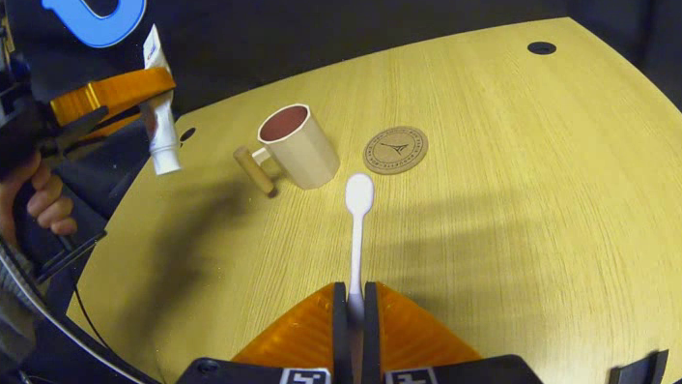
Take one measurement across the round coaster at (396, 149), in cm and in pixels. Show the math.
True size ~ 9.1 cm
Opposite edges: (364, 158), (427, 142)
Size in pixels = sqrt((427 - 364)**2 + (158 - 142)**2) = 65 px
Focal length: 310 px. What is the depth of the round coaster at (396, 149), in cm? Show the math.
Depth = focal length * true size / size in pixels = 310 * 9.1 / 65 = 43.4 cm
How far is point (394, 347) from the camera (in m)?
0.08
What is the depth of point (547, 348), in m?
0.16
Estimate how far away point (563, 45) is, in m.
0.44
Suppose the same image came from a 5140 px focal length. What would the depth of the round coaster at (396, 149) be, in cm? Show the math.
Depth = focal length * true size / size in pixels = 5140 * 9.1 / 65 = 719.6 cm
